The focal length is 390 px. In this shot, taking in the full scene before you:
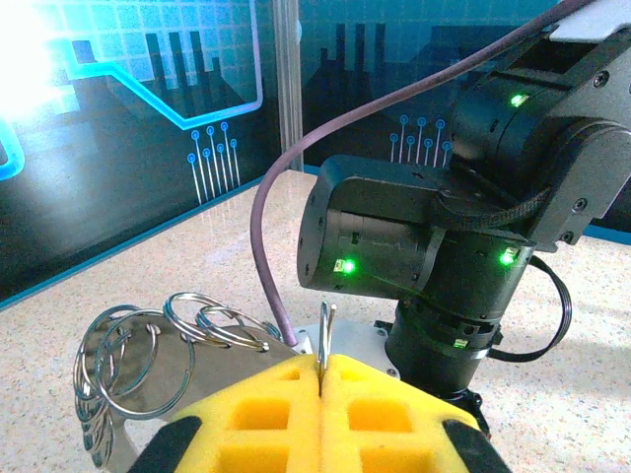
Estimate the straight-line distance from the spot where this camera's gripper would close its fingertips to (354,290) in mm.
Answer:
100

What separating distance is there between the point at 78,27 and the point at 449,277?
578 millimetres

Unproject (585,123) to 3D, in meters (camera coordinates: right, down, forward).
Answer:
(0.109, -0.046, 0.154)

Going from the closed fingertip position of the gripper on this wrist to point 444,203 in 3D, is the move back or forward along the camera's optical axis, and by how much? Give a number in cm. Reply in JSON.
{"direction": "forward", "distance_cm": 8.2}

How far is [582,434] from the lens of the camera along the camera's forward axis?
31.9cm

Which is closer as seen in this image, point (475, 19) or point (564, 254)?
point (564, 254)

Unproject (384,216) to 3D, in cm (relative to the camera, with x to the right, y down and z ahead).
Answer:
(3.2, -0.9, 18.0)

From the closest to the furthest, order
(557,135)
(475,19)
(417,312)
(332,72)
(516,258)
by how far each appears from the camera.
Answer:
(557,135) → (516,258) → (417,312) → (475,19) → (332,72)

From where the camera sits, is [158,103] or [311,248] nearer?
[311,248]

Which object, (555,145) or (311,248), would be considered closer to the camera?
(555,145)

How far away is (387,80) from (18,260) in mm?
682

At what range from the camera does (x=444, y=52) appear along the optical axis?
2.198 feet

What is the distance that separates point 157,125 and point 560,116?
0.62m

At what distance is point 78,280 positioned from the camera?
1.733 ft

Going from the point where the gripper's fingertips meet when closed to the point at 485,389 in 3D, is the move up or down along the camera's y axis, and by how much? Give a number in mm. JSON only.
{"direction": "down", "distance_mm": 111}

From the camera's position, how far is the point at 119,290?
508 millimetres

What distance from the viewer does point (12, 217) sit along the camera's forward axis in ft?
1.64

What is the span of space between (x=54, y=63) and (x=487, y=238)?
0.57 meters

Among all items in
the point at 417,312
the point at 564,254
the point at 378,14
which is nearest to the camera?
the point at 417,312

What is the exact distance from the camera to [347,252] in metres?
0.18

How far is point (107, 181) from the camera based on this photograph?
595 millimetres

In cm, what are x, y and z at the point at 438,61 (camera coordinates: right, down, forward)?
(21.9, -31.2, 68.1)

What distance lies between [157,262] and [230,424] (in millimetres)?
545

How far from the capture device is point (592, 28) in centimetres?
17.0

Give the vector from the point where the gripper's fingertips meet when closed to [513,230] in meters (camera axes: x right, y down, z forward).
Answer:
(0.089, -0.037, 0.082)

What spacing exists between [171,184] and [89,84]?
0.676 ft

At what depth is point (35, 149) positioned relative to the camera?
0.50 m
